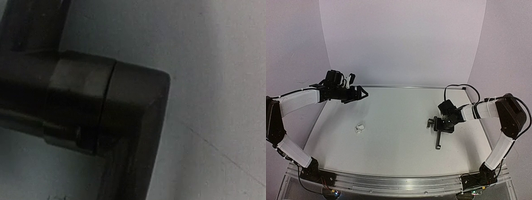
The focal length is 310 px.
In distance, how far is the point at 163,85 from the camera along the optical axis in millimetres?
81

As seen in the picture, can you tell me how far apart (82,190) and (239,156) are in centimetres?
5.6

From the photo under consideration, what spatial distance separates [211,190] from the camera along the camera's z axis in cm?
10.4

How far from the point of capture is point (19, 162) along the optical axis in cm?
10.3

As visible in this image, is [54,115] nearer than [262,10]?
Yes

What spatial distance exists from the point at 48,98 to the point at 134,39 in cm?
3.8

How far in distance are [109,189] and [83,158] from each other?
2.6 cm

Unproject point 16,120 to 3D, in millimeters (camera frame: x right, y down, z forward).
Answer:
(-31, 6, 79)

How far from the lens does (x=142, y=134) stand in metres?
0.078

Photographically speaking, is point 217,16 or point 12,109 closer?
point 12,109

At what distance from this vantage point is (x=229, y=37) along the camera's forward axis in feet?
0.331

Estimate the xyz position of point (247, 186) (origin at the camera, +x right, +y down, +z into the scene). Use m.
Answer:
(0.042, 0.031, 0.104)

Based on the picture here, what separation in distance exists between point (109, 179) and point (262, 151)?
0.058m

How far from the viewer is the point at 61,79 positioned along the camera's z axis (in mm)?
76

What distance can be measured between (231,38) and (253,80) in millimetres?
16

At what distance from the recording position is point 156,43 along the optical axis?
101mm

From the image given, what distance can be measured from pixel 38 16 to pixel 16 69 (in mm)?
17

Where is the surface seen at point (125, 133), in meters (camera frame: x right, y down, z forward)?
(-0.002, 0.008, 0.077)

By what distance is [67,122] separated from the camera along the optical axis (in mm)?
77

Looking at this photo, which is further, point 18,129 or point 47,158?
point 47,158

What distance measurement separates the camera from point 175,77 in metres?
0.102
